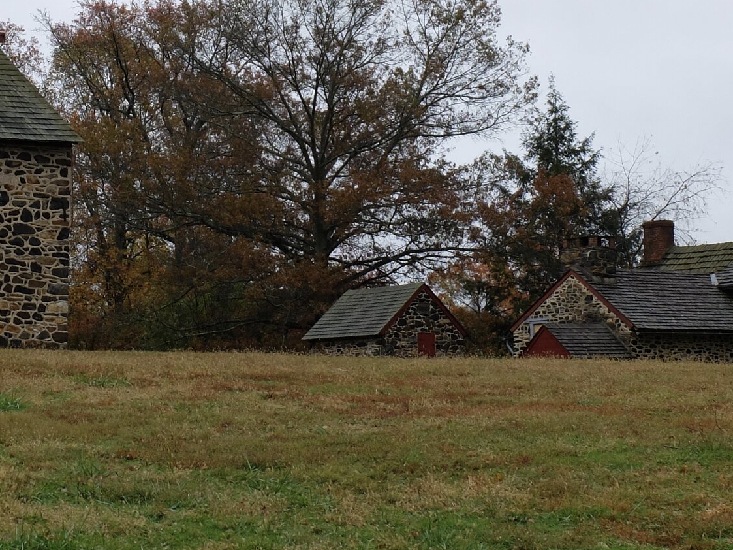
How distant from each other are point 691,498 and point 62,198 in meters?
17.8

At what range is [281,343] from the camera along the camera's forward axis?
4743cm

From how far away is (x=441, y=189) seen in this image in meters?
47.9

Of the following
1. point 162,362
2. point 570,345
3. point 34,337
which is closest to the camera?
point 162,362

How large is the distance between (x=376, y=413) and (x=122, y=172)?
32.7 m

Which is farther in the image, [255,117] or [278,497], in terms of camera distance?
[255,117]

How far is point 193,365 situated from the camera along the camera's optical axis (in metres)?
20.9

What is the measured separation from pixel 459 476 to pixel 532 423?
308 centimetres

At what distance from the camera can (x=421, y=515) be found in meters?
10.7

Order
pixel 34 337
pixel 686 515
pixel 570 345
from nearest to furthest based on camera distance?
pixel 686 515
pixel 34 337
pixel 570 345

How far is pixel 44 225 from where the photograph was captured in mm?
26941

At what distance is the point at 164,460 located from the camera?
12.4 m

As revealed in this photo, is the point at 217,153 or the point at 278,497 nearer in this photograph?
the point at 278,497

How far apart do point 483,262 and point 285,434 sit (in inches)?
1425

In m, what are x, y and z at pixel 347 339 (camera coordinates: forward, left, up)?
(42.59, 0.55, -1.83)

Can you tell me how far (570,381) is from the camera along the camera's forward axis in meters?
20.4

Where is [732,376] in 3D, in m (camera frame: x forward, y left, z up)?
(22.40, -5.39, -1.48)

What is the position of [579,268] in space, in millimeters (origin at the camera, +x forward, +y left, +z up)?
(48309, -6840, 244)

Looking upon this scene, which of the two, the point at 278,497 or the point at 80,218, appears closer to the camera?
the point at 278,497

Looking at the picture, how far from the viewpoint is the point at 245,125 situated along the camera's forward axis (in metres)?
48.1

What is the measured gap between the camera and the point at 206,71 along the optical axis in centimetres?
4827

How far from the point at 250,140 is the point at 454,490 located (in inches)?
1454

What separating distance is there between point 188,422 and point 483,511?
450 centimetres
